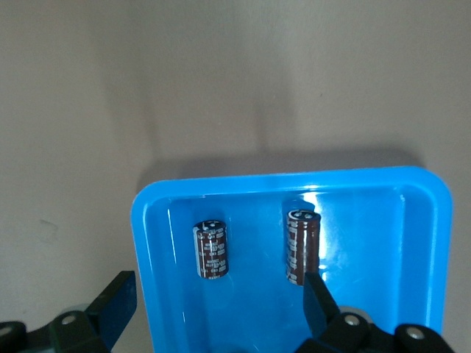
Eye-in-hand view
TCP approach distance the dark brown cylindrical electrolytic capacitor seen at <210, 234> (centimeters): 8
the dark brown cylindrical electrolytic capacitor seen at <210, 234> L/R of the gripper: left
